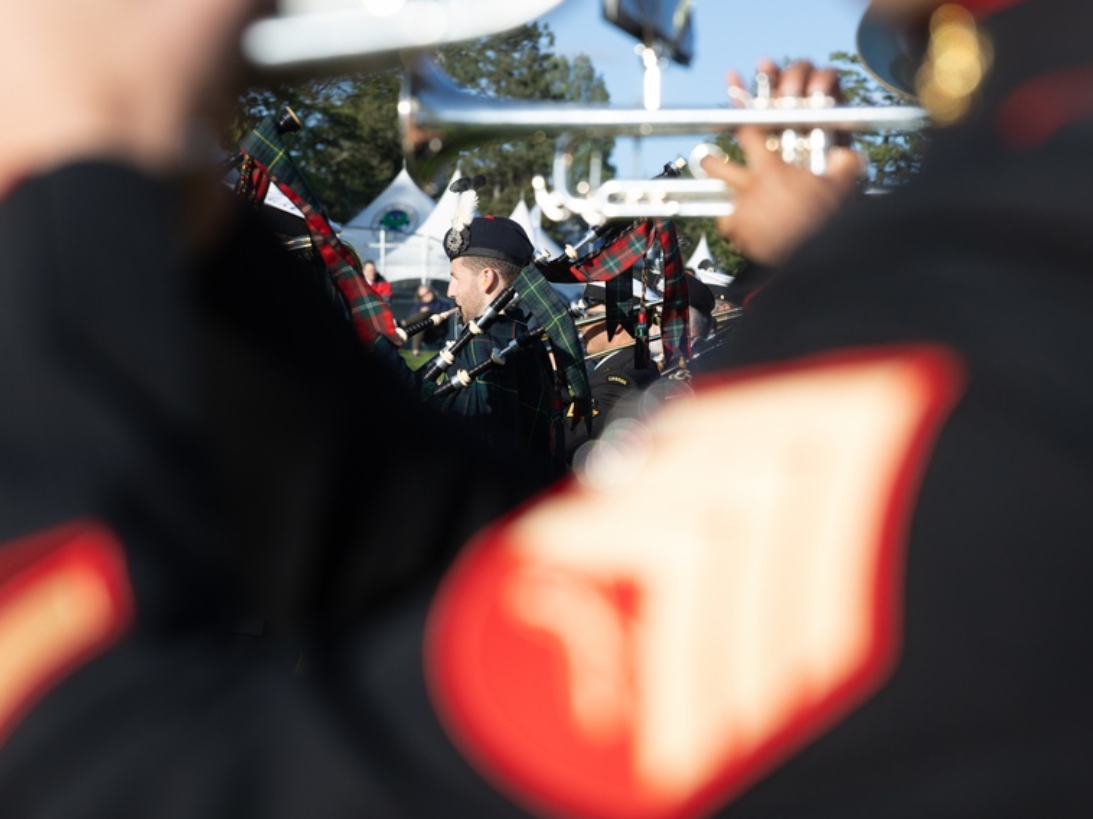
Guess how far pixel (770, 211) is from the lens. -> About 7.3 feet
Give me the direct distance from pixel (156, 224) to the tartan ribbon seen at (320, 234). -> About 9.4 feet
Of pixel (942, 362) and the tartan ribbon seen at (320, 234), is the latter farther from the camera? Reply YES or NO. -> YES
